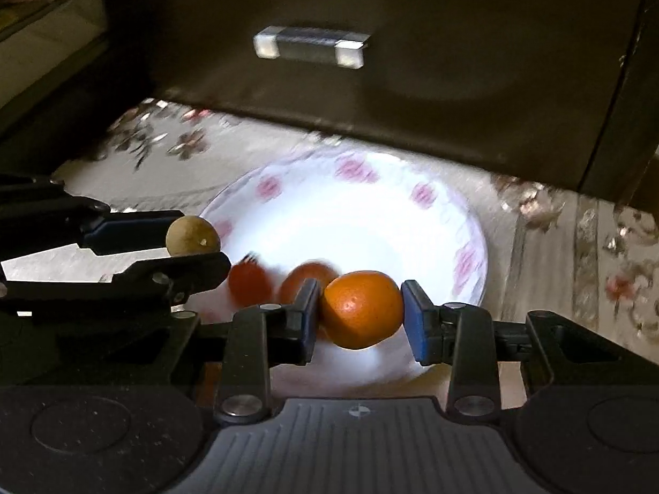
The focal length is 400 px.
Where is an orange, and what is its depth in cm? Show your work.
Position in the image: (363, 305)
Edge pixels: (349, 273), (374, 344)
Size in pixels = √((374 - 349)² + (344 - 273)²) = 75 px
Actual size ≈ 2.6 cm
Depth = focal length × actual size / size in pixels = 400 × 2.6 / 75 = 13.9 cm
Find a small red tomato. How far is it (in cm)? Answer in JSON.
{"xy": [250, 285], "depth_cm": 21.1}
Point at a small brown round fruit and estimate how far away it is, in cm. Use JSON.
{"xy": [191, 234], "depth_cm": 15.7}
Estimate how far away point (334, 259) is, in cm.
25.0
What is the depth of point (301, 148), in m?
0.332
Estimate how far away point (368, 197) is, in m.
0.277
